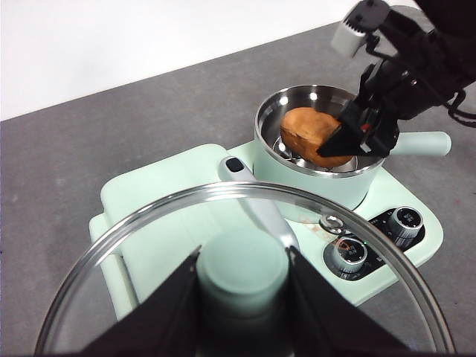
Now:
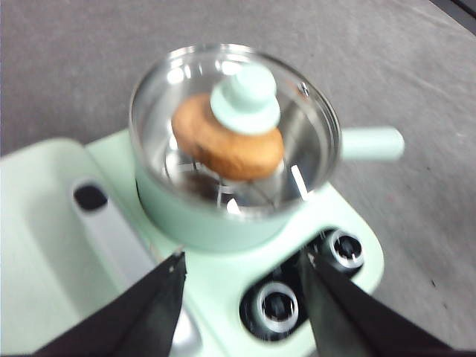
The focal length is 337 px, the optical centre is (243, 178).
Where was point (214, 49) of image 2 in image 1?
[306, 87]
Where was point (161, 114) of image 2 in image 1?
[274, 121]
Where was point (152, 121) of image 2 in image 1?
[268, 127]
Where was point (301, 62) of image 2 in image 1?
hidden
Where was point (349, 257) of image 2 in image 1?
[411, 226]
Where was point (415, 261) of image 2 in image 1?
out of view
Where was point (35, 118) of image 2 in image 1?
[186, 142]
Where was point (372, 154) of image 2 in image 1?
[426, 150]
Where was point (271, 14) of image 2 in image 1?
[348, 69]
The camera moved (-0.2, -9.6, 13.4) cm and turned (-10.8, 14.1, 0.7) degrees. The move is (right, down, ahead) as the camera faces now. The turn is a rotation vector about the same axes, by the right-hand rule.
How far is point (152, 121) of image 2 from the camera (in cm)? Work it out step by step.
Same point in image 1: (268, 127)
Lens distortion: small
Corrected for the turn = (268, 127) rotated by (10.8, -14.1, -0.7) degrees = (182, 58)
Shift in y = 58 − 121 = -63 px
Pixels from centre = 58 − 178 = -120 px
Depth = (focal length × move down − pixels from centre × move ahead) / shift = (337 × (-9.6) − (-120) × 13.4) / (-63) = (-3235.2 − (-1608)) / (-63) = -1627.2 / (-63) = 25.8 cm
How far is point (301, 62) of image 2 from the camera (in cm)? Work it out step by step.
Same point in image 1: hidden, so can't triangulate
Estimated depth ≈ 52.3 cm
